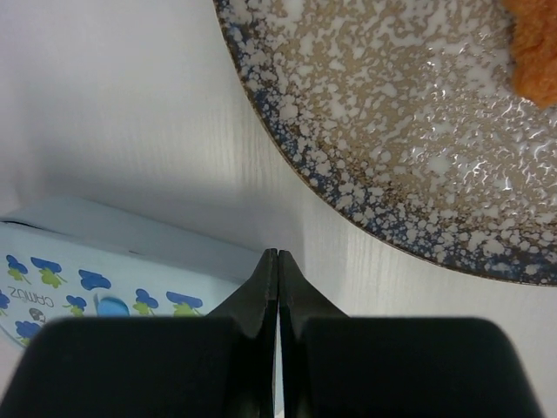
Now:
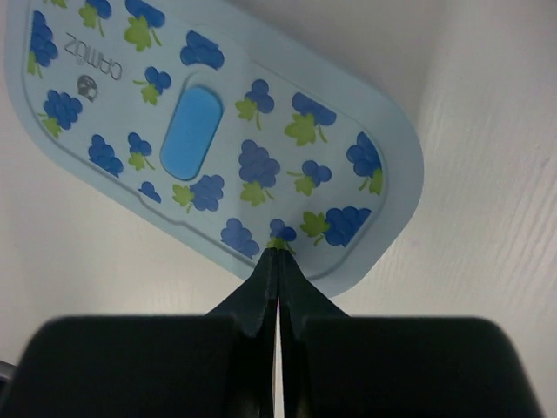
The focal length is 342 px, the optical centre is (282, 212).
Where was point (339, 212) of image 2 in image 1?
hidden
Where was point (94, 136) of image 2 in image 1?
hidden
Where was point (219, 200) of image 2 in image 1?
hidden
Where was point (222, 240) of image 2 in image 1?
hidden
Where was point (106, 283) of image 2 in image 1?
hidden
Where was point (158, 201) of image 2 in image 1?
hidden
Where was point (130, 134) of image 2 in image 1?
hidden
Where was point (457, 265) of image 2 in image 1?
hidden
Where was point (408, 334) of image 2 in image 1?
on the gripper
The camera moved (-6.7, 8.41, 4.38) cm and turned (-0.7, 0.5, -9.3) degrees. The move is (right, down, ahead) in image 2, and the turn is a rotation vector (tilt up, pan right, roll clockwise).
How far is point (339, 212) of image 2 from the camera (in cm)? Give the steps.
In image 1: hidden, so can't triangulate
Depth ~ 13.3 cm
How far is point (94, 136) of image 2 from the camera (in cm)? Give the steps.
In image 1: hidden, so can't triangulate
Depth ~ 15.1 cm
